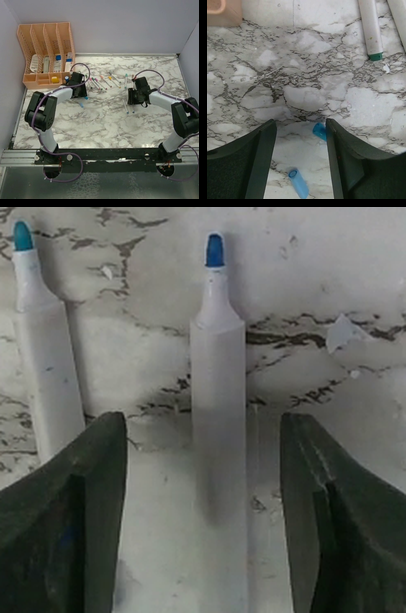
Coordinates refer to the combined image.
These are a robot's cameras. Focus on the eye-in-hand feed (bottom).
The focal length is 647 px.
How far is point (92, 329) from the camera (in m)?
0.157
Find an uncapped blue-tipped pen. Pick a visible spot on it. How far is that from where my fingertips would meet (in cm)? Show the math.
Where the fingertips would meet: at (204, 425), depth: about 14.9 cm
Uncapped blue-tipped pen: at (221, 458), depth: about 15.5 cm
Forward = object depth - fingertip depth = 15.5 - 14.9 = 0.6 cm
Right of the fingertips: about 0.4 cm
Down from the fingertips: about 0.9 cm
Distance = sqrt(forward^2 + right^2 + down^2) = sqrt(0.6^2 + 0.4^2 + 0.9^2) = 1.2 cm
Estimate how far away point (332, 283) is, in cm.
14.4
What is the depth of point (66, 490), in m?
0.097
